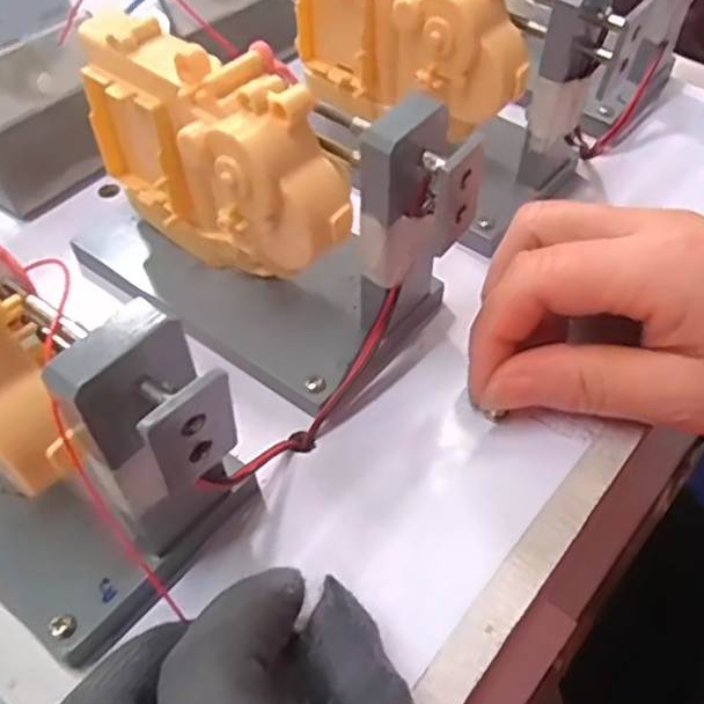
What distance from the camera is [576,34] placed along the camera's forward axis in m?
0.26

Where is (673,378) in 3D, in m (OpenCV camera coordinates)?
(0.095, 0.008, 0.210)

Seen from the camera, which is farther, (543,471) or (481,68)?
(481,68)

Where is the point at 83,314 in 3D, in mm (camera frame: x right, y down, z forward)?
(-94, -13, 267)

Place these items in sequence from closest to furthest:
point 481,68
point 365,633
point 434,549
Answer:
point 365,633 < point 434,549 < point 481,68

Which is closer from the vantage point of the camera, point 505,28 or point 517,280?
point 517,280

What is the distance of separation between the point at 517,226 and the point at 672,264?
0.171 ft

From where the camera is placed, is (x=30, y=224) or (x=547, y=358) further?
(x=30, y=224)

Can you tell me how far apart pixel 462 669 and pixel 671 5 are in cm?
28.6

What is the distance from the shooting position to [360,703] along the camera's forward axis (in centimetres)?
16.0

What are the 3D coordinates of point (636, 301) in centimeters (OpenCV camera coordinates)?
(8.2, -1.4, 20.7)

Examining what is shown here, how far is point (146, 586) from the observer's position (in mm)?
194

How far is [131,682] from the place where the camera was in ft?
0.48

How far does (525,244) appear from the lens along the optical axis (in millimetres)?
232

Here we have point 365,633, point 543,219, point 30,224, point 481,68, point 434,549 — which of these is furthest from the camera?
point 30,224

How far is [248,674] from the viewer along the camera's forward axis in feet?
0.47

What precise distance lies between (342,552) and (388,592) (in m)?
0.02

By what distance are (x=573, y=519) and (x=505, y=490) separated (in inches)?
0.88

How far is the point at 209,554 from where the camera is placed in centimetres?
20.7

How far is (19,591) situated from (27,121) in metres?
0.18

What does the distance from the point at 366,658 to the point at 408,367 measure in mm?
106

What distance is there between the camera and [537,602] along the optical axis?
26.3cm

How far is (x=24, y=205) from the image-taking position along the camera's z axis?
0.30 m
